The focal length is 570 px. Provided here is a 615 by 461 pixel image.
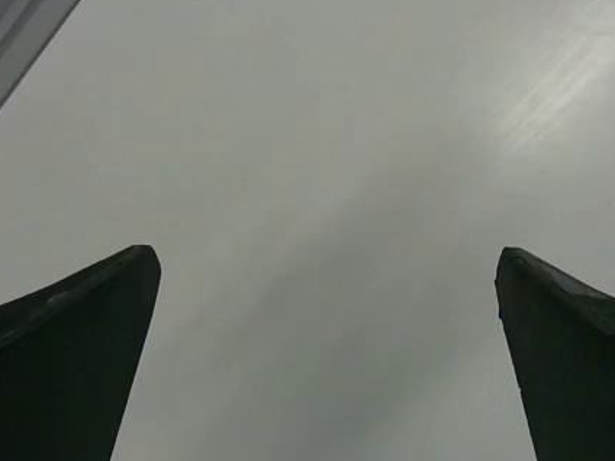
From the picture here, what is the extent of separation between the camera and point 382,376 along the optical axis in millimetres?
364

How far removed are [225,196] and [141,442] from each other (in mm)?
190

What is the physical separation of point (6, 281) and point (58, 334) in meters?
0.380

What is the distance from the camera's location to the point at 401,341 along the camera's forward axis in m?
0.358

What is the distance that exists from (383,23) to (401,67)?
0.095ft

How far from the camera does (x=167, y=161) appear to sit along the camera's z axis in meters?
0.390

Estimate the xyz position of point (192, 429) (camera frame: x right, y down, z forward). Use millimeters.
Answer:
(-80, 138, 409)

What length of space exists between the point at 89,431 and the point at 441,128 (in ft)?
0.886

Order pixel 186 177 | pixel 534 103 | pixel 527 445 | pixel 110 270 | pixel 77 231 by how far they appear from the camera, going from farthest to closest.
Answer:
1. pixel 77 231
2. pixel 186 177
3. pixel 527 445
4. pixel 534 103
5. pixel 110 270

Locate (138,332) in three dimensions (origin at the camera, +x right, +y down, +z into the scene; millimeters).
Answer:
(-41, 25, 144)

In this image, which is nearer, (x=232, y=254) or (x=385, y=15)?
(x=385, y=15)

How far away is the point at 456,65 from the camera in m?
0.328

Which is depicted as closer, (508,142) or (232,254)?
(508,142)

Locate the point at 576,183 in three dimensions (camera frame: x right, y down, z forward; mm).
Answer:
(156, -27, 317)

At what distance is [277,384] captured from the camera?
0.386 m

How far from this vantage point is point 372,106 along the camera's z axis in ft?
1.134

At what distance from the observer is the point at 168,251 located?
39.8cm

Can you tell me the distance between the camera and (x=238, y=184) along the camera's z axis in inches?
14.85

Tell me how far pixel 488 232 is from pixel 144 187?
0.758ft

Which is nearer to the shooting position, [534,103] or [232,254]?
[534,103]

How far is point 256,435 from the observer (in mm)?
395

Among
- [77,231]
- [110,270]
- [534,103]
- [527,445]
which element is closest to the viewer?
[110,270]

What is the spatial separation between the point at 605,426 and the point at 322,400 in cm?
30.4
